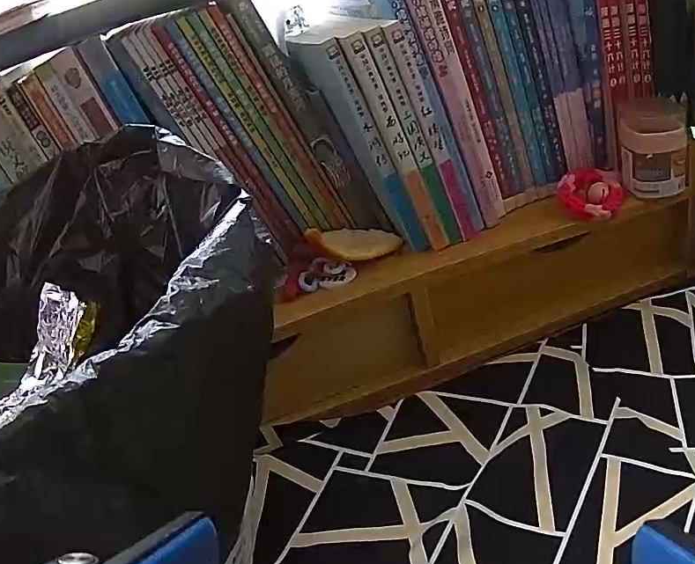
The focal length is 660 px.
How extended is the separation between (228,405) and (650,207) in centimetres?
37.4

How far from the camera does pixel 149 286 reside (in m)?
0.298

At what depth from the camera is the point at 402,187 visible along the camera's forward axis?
43.5 centimetres

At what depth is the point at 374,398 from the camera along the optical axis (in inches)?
18.24

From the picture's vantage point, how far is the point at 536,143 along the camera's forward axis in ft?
1.536

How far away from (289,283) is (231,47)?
0.167m

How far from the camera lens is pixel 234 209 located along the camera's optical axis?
238mm

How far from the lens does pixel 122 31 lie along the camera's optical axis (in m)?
0.390

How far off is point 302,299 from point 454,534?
186 millimetres

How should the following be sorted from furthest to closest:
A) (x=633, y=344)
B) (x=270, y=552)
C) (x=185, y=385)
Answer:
(x=633, y=344) → (x=270, y=552) → (x=185, y=385)

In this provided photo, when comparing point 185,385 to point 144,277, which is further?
point 144,277

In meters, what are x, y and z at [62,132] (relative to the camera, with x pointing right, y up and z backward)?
(-0.190, 0.103, -0.400)

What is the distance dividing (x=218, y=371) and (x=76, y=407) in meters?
0.055

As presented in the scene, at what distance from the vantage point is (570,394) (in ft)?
1.370

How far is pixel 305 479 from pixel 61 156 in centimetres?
25.2

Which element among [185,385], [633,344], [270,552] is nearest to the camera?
[185,385]

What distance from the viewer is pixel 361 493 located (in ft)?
1.307

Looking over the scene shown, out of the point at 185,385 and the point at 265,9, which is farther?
the point at 265,9

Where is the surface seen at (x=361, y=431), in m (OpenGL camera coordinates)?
(0.009, -0.102, -0.441)

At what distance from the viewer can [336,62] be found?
0.387 m

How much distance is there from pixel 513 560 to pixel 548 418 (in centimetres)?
10.8

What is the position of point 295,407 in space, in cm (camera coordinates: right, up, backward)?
(-3.8, -9.0, -46.7)

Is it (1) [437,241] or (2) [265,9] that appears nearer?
(2) [265,9]
